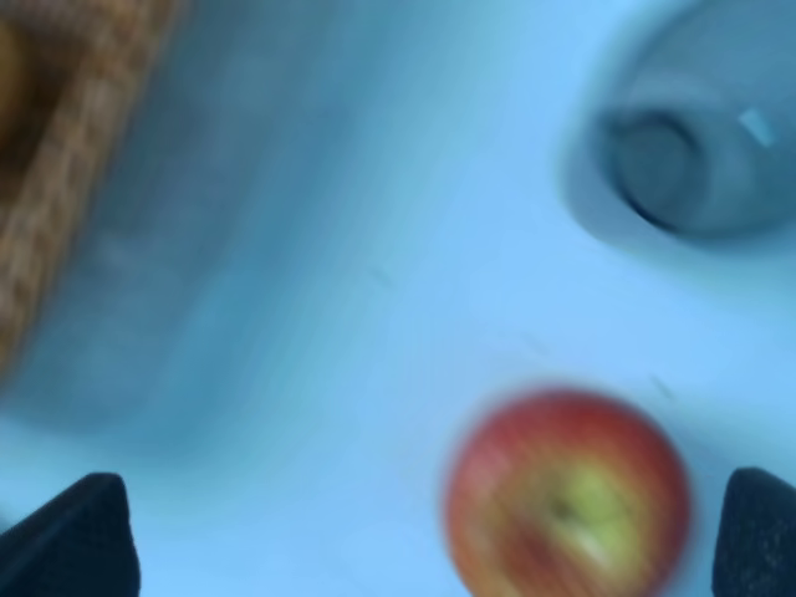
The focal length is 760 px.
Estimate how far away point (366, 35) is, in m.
0.29
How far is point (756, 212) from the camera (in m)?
0.28
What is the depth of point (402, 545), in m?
0.30
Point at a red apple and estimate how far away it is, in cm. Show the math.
Pixel: (567, 503)
Edge pixels: (447, 493), (688, 493)
Size in pixels = 688 - 447 = 241 px
True size ≈ 7.2 cm
Distance = focal length * true size / size in pixels = 760 * 7.2 / 241 = 22.7 cm
